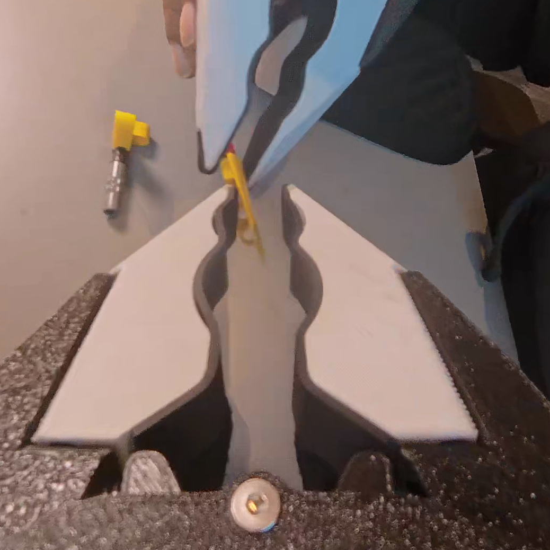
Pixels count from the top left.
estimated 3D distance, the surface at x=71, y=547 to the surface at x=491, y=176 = 12.4 inches
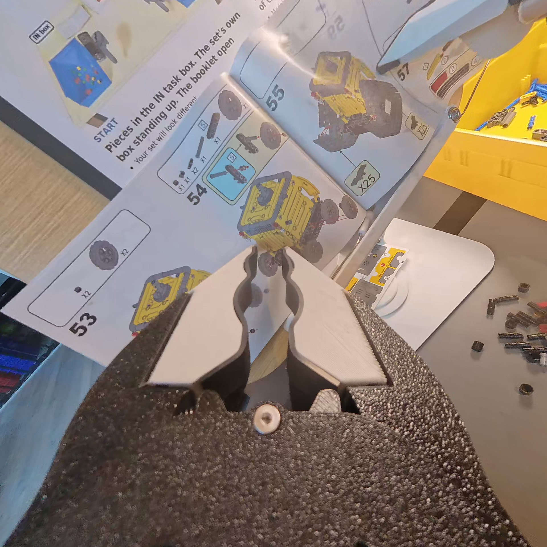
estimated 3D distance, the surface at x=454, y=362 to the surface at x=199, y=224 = 10.6 inches
